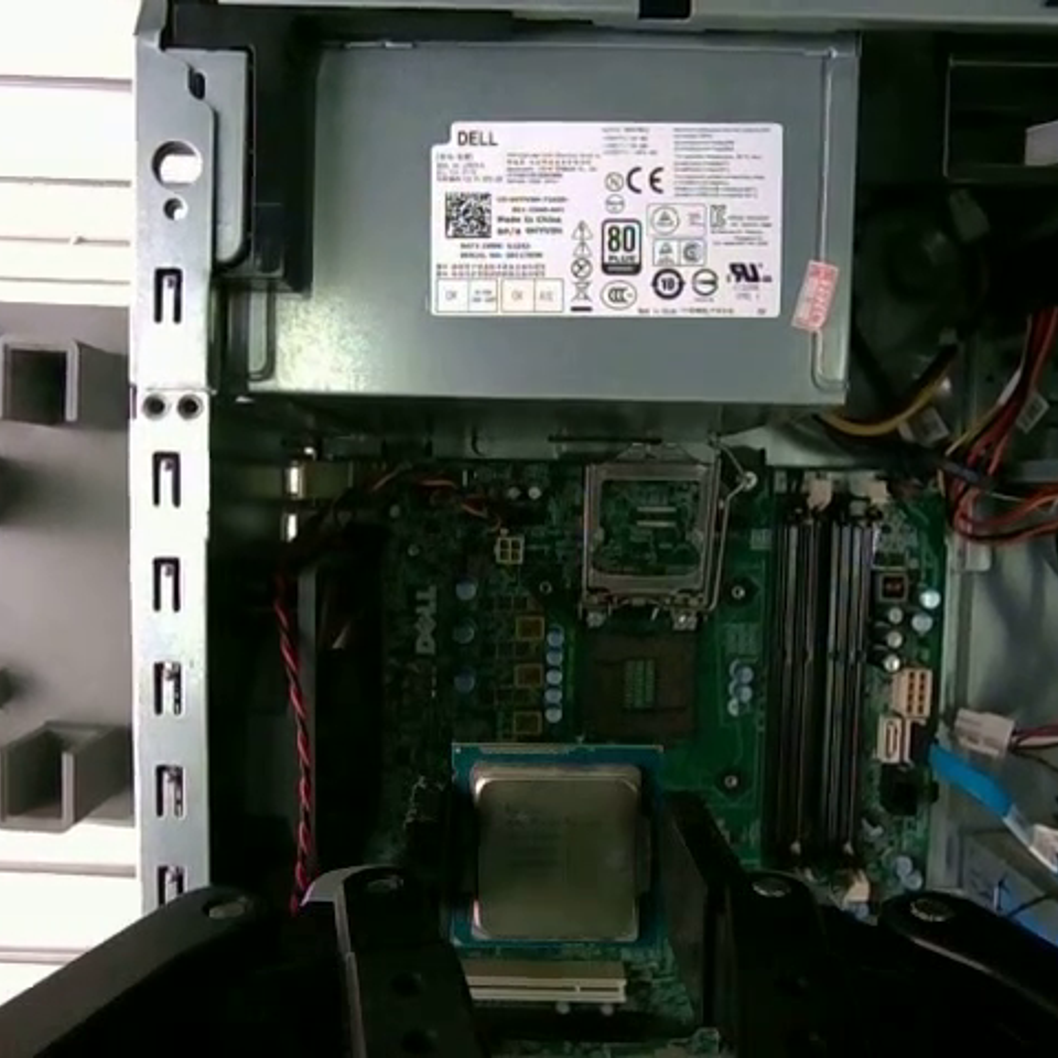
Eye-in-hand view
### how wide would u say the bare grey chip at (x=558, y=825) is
0.028 meters

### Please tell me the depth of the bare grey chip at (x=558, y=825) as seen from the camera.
0.156 meters

